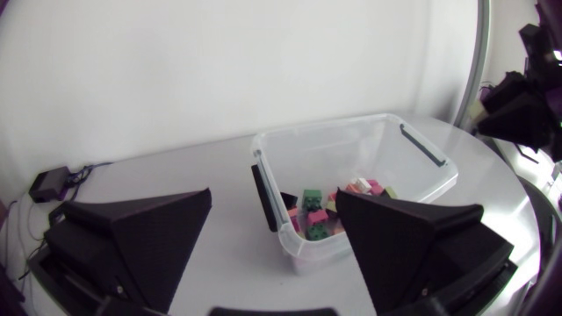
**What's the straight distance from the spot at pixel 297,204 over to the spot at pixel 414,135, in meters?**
0.255 m

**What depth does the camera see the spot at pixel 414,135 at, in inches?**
11.7 in

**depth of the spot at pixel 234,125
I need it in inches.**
23.3 in

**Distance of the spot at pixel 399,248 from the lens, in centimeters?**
5.6 cm

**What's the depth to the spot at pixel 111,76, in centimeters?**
38.4 cm

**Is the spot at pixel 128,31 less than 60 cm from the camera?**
yes

